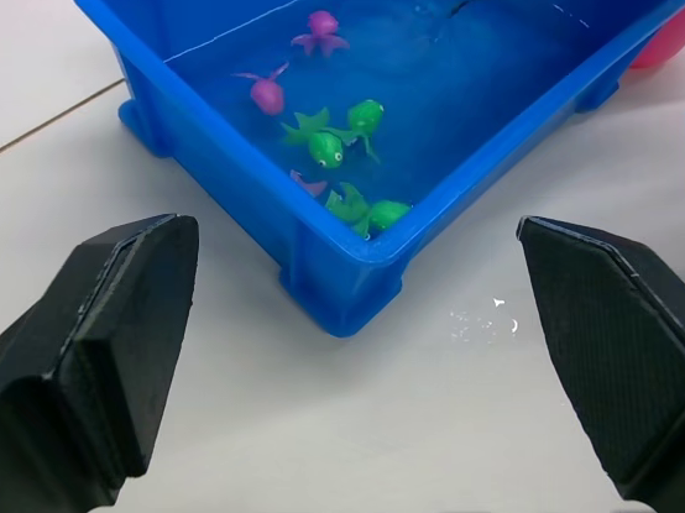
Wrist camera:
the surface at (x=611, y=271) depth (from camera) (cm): 7
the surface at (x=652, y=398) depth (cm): 6
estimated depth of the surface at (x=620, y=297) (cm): 7
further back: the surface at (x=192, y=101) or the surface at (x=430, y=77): surface at (x=430, y=77)
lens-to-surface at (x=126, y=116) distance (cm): 27
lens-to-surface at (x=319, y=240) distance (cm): 18
